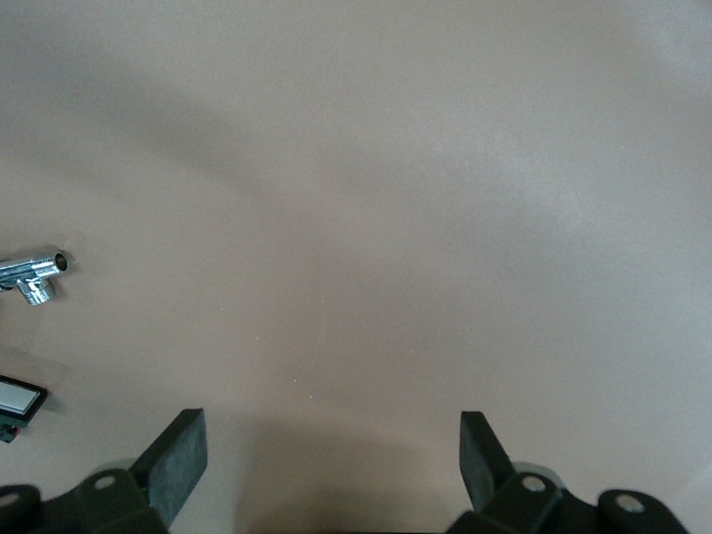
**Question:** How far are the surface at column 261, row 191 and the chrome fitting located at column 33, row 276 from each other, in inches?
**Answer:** 7.3

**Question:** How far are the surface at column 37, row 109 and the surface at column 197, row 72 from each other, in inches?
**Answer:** 4.5

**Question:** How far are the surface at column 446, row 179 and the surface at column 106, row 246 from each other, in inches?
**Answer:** 11.0

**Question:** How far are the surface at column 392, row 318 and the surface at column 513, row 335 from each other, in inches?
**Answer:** 4.9

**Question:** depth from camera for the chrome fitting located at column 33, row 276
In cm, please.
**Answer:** 32.8

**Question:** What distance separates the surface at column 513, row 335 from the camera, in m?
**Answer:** 0.422

